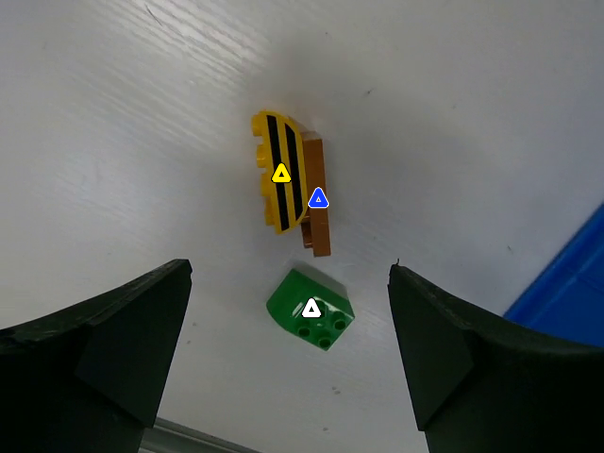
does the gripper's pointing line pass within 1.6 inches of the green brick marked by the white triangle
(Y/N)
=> N.
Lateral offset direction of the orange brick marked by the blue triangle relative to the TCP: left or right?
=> right
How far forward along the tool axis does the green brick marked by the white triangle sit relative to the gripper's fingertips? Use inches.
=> 1.0
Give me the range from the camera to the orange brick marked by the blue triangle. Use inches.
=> 7.5
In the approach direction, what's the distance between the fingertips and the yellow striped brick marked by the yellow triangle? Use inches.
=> 2.3
